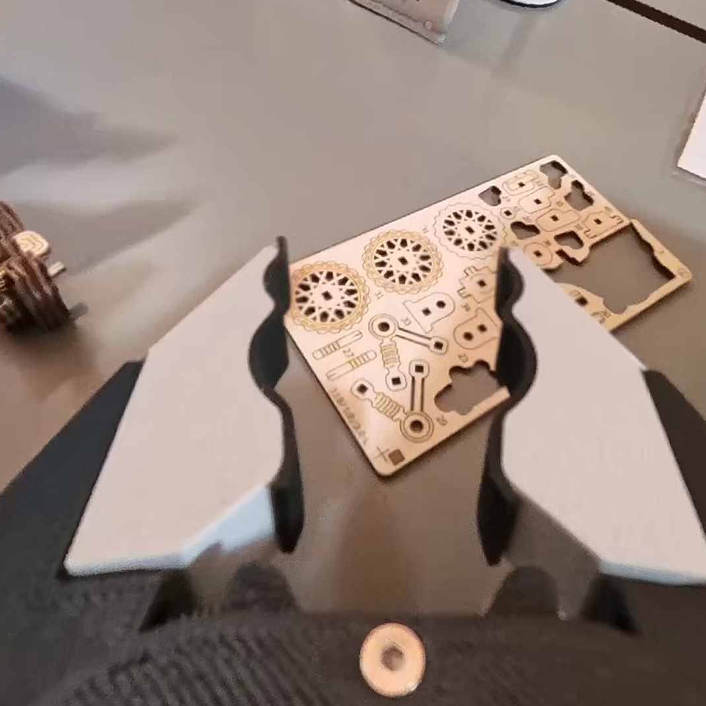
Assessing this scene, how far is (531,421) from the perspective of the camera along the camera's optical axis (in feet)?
0.263

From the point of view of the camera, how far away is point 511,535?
0.076 m

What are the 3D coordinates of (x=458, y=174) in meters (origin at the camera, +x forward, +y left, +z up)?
(0.248, -0.053, 0.089)

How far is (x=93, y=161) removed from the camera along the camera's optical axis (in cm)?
23.9

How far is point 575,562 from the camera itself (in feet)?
0.218

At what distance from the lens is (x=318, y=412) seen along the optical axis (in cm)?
18.9

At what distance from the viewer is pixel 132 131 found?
0.249m

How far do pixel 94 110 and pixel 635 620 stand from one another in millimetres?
289

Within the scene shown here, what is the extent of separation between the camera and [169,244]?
0.718 ft

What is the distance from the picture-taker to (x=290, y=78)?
27.6cm

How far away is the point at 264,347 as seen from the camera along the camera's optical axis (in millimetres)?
101

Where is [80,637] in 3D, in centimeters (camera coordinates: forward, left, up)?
(6.1, 2.8, -2.9)

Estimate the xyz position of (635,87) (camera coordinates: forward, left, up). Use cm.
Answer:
(29.4, -17.4, 16.3)
